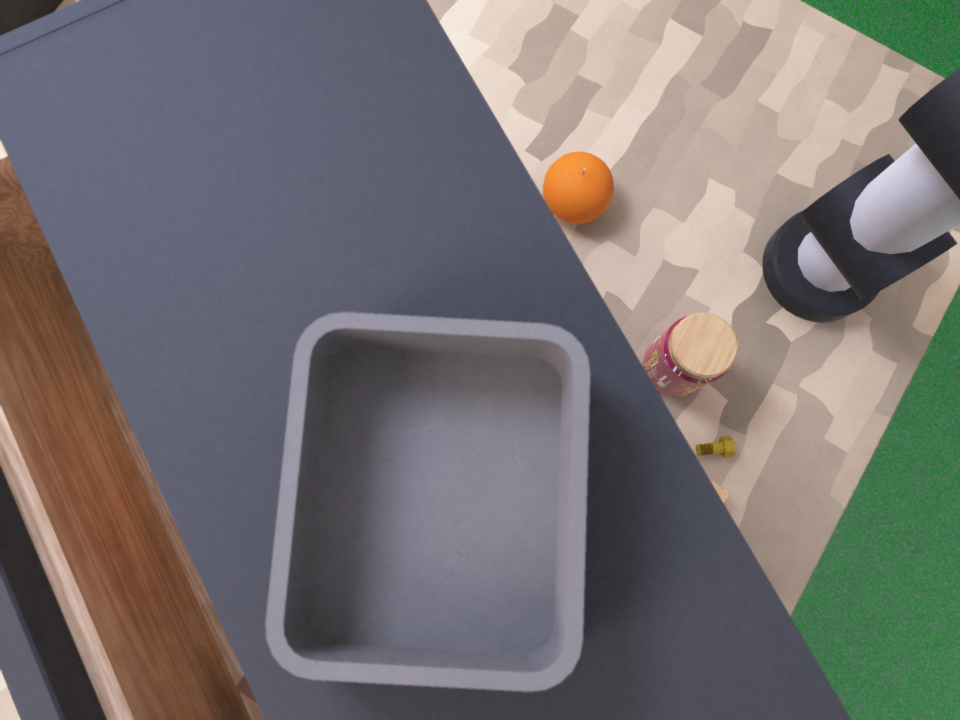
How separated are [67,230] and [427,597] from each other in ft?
0.56

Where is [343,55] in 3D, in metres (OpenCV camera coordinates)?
(-0.049, -0.109, 0.269)

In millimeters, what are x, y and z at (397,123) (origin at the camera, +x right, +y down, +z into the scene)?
(-29, -83, 265)

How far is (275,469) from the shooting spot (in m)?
0.24

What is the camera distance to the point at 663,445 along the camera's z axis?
0.24 meters

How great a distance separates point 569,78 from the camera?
0.86 m

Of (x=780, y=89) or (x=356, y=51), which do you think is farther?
(x=780, y=89)

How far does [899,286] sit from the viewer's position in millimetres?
822

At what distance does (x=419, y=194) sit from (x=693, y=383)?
1.659ft

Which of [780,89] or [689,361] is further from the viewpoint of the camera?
[780,89]

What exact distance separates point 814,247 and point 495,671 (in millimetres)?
670

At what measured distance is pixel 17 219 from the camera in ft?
1.09

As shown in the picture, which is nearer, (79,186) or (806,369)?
(79,186)

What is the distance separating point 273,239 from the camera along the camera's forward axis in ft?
0.84

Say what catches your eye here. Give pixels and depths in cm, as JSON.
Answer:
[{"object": "jar", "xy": [691, 354], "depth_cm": 68.9}, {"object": "tray", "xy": [432, 504], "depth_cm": 23.6}]

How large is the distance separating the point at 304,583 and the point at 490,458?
0.224ft

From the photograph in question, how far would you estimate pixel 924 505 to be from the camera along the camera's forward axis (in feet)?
5.59

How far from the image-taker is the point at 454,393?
243 mm
